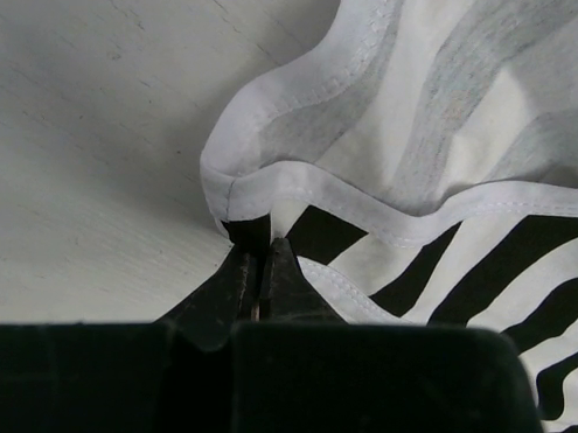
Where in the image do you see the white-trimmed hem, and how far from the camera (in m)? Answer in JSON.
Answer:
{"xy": [253, 193], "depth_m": 0.132}

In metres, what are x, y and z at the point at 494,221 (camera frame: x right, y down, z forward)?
(0.068, 0.001, 0.151)

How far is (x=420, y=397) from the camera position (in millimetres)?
32

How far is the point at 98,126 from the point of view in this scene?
4.79 inches

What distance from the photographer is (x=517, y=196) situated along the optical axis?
0.468ft

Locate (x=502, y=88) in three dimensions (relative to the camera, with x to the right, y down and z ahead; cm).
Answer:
(5.6, -3.4, 12.0)

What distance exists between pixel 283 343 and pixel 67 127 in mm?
110

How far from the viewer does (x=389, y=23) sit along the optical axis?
0.11 metres

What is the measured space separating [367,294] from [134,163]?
0.307ft

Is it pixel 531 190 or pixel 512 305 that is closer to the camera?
pixel 531 190

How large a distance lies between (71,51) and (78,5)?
0.01m

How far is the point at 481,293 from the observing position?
0.579 ft

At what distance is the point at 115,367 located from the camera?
0.03m

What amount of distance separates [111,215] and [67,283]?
0.04 metres

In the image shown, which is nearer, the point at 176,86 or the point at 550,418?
the point at 176,86

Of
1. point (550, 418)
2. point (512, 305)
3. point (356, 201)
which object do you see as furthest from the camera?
point (550, 418)

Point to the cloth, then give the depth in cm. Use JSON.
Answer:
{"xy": [481, 147], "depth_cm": 13.2}

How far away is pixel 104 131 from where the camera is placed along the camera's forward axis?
0.12 metres

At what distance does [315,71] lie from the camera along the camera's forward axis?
0.11 meters
